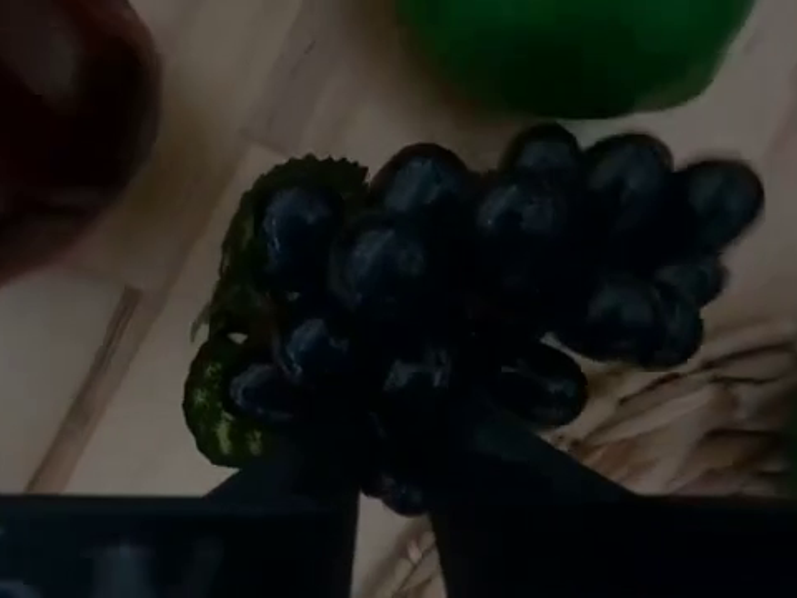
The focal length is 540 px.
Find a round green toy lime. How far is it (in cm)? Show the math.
Pixel: (565, 58)
Edge pixels: (430, 58), (721, 58)
Size in the image = 721 - 430 = 291 px
True size: about 5.8 cm
Distance = focal length * true size / size in the image = 540 * 5.8 / 291 = 10.8 cm
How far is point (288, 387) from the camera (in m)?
0.091
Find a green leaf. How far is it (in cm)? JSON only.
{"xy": [229, 439], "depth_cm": 9.8}
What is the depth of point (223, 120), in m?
0.145
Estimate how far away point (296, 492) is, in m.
0.060
